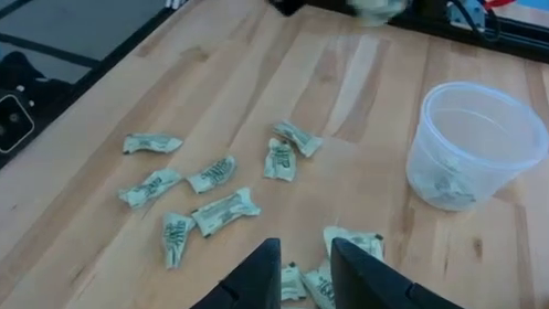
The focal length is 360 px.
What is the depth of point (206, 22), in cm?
52.3
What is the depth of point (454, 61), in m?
0.512
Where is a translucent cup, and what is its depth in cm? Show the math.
Location: (482, 139)
Edge pixels: (463, 209), (495, 89)
Apparent size = sqrt((495 - 463)^2 + (209 - 89)^2) = 124 px
Physical size: about 11.4 cm
Depth = focal length * physical size / apparent size = 360 * 11.4 / 124 = 33.1 cm
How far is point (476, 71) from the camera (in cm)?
50.0
